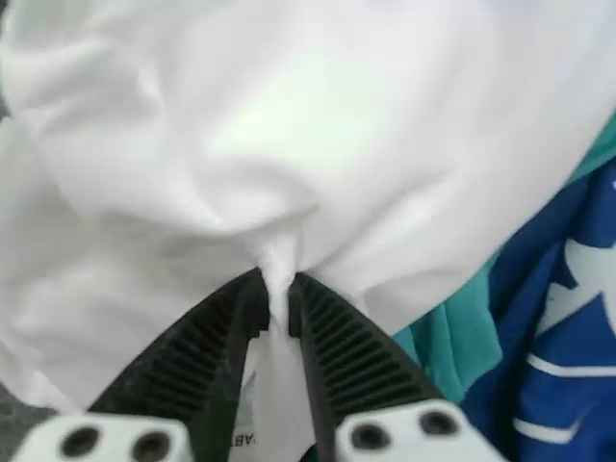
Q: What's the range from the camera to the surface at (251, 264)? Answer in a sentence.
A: The depth of the surface at (251, 264) is 5.5 inches.
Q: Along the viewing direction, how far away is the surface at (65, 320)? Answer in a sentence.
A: From the viewpoint of this photo, the surface at (65, 320) is 5.6 inches away.
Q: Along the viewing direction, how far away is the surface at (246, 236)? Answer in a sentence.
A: Seen from the camera, the surface at (246, 236) lies at a depth of 5.3 inches.
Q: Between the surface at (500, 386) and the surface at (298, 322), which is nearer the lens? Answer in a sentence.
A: From the camera's viewpoint, the closer of the surface at (298, 322) and the surface at (500, 386) is the surface at (298, 322).
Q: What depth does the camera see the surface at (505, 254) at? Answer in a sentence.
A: The z-distance from the camera to the surface at (505, 254) is 6.1 inches.
